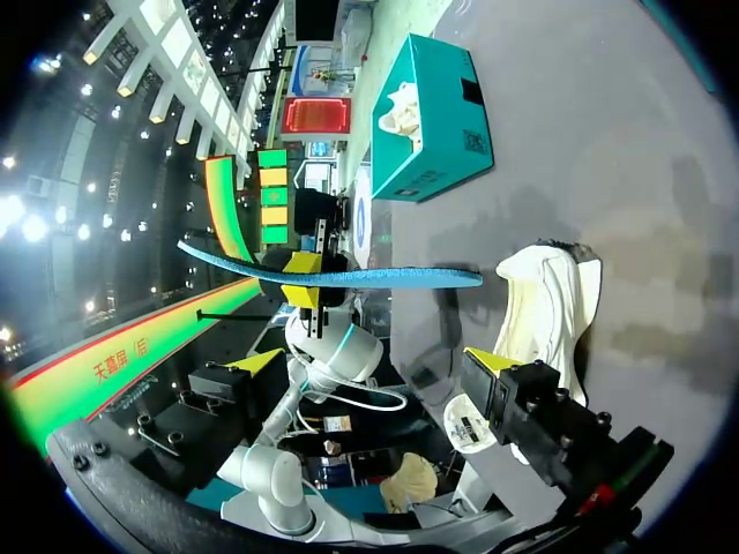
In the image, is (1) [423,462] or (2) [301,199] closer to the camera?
(1) [423,462]

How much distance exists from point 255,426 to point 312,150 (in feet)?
26.943

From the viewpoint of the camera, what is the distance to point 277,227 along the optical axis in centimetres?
732.8

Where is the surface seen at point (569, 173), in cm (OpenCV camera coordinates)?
(24.1, -11.3, 21.5)

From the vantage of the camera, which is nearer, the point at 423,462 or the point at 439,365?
the point at 439,365

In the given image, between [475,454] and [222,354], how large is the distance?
821.8cm

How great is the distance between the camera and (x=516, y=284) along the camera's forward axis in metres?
0.235

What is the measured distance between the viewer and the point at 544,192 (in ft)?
0.866

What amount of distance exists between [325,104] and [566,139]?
8.085m

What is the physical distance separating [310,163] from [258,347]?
5698mm

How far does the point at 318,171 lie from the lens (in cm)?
732.3

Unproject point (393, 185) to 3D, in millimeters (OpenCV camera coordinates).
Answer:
(41, -180, 529)

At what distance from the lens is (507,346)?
9.34 inches

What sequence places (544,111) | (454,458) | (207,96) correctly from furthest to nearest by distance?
(207,96)
(454,458)
(544,111)

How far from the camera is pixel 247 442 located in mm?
63

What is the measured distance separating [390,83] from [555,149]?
1.516ft

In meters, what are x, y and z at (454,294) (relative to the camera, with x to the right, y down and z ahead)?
(0.176, 0.065, 0.518)

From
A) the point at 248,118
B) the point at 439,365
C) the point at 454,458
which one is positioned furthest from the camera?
the point at 248,118

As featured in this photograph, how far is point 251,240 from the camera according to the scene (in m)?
7.162

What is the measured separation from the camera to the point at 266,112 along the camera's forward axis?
6815 millimetres

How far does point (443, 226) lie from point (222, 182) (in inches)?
305.21

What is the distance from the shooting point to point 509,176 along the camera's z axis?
1.082ft

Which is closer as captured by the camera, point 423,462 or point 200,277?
point 423,462
